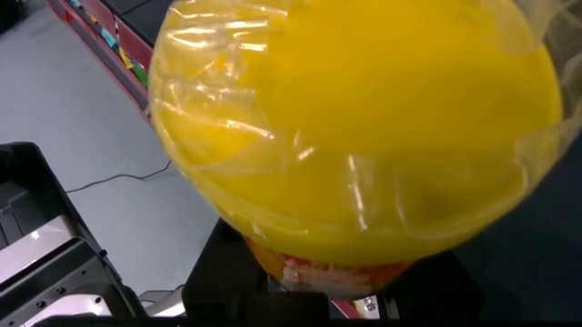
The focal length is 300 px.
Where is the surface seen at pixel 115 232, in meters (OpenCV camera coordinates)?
(-0.763, 0.301, 1.303)

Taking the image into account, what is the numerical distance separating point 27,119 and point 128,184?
0.755 m

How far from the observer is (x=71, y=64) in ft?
5.786

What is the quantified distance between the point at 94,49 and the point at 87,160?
0.691 m

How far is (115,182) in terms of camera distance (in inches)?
56.19

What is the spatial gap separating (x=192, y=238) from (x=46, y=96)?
125.1cm

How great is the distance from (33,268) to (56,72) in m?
1.816

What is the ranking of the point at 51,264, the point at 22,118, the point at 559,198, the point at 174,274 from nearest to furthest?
the point at 559,198 → the point at 51,264 → the point at 174,274 → the point at 22,118

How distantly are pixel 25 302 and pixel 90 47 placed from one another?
1785 millimetres

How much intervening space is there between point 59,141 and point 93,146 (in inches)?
7.54

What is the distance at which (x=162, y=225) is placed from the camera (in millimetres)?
1291

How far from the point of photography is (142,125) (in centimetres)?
154.1

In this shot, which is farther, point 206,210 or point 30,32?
point 30,32

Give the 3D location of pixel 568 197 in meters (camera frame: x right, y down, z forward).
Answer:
(0.236, 0.028, 0.251)

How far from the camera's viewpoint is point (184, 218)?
4.215 ft

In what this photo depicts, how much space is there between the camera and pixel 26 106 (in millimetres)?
1638

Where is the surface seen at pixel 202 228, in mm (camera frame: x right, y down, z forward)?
(-363, 268, 1247)

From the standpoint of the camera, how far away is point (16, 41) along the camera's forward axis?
1.878 m

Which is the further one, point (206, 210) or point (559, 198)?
point (206, 210)

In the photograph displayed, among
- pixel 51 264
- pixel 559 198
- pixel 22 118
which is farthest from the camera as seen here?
pixel 22 118

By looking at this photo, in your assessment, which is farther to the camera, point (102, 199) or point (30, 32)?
point (30, 32)

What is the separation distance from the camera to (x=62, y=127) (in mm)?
1569

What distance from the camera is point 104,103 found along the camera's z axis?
1629mm
